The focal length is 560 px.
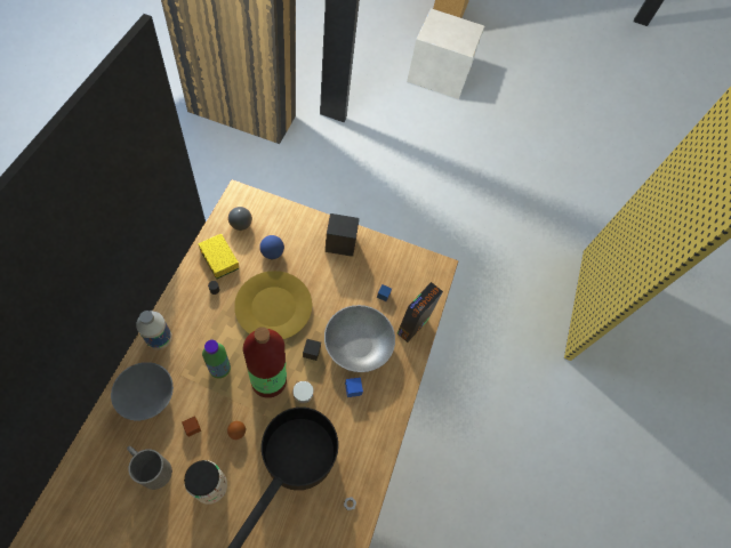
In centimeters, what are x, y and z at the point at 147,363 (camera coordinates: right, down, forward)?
(-51.7, 21.3, 132.1)

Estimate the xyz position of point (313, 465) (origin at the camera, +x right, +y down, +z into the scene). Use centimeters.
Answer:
(-12.1, 44.6, 129.5)

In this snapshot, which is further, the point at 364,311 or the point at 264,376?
the point at 364,311

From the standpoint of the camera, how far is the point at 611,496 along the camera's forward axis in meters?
2.094

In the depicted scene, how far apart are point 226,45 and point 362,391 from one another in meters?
1.639

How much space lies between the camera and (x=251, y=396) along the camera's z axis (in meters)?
1.358

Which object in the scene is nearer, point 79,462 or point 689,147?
point 79,462

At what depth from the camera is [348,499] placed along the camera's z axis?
125.9 cm

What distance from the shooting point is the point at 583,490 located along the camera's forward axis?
209.3 centimetres

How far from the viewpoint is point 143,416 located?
129.1 cm

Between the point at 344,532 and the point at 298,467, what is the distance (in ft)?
0.572

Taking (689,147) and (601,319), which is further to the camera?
(601,319)

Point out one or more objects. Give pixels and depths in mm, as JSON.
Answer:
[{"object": "bowl", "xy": [360, 338], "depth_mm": 1455}, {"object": "box", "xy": [419, 312], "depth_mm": 1317}, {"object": "bottle", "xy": [153, 330], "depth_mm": 1303}, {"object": "mug", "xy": [149, 468], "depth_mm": 1254}]

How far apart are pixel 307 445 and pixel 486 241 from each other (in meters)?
1.545

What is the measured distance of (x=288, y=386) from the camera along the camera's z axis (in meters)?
1.379

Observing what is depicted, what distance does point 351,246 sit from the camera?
152.4cm

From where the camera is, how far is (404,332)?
4.715ft

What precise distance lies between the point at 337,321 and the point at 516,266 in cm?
133.4
